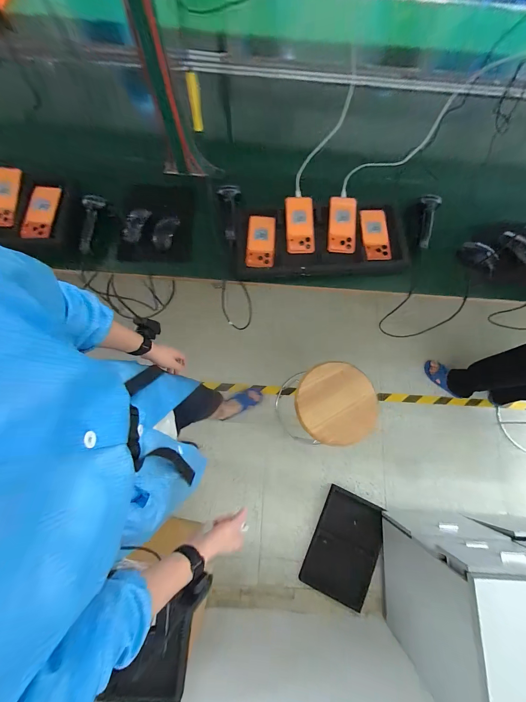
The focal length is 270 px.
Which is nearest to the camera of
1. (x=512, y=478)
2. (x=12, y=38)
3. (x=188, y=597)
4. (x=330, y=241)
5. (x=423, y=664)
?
(x=188, y=597)

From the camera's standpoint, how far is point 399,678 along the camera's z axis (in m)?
0.866

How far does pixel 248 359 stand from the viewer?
62.26 inches

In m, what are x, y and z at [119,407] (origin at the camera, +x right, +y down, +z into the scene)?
(-0.207, 0.081, 0.387)

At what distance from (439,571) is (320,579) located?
475 millimetres

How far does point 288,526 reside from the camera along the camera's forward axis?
124.6 centimetres

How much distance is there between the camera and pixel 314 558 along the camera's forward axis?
121.6cm

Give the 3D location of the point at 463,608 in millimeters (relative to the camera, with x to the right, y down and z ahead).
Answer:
(692, 889, 927)

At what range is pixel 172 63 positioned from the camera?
87.8 centimetres

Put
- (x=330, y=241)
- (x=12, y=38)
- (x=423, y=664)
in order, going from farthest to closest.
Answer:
(x=12, y=38), (x=423, y=664), (x=330, y=241)

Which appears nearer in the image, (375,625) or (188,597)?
(188,597)

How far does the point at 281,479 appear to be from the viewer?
1.281 metres

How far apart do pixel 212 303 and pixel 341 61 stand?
108.9cm

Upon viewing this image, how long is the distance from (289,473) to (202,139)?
1.815m

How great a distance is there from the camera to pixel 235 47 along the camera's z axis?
0.933 m

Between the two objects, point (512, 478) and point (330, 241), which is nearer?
point (330, 241)

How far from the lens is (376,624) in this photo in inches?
41.21

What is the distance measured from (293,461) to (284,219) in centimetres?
105.9

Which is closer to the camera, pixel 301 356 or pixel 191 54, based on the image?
pixel 191 54

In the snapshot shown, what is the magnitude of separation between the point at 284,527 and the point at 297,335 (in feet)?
3.155

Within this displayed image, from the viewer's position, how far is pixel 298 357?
155.0 cm

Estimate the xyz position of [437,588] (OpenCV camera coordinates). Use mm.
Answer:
(652, 886, 1004)

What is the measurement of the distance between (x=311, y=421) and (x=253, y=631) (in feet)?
2.670
